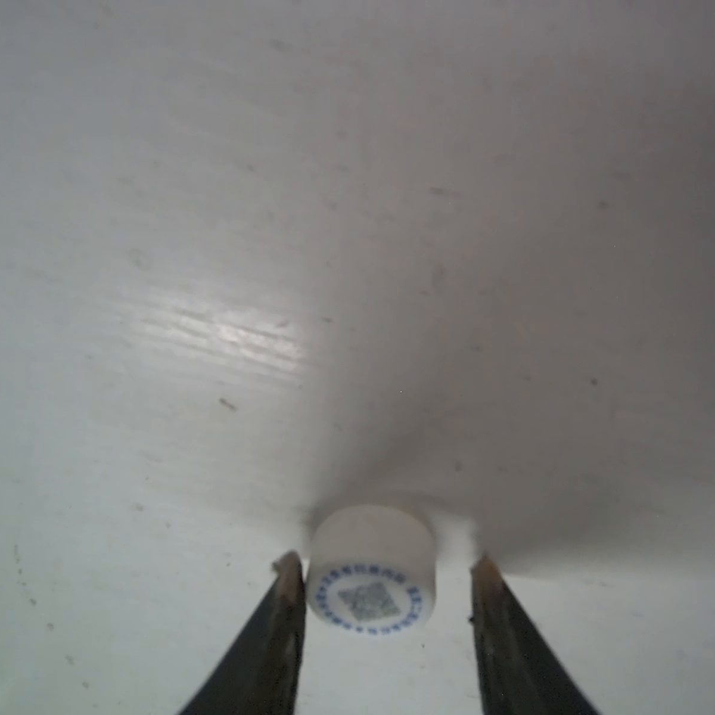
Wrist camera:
Give your best guess for how wide the white cap at [372, 591] is. Tell me briefly. Answer: About 2.7 cm, judging by the image.
In this picture, how far from the camera is the white cap at [372, 591]? Tell me briefly. Answer: Roughly 8.4 cm from the viewpoint.
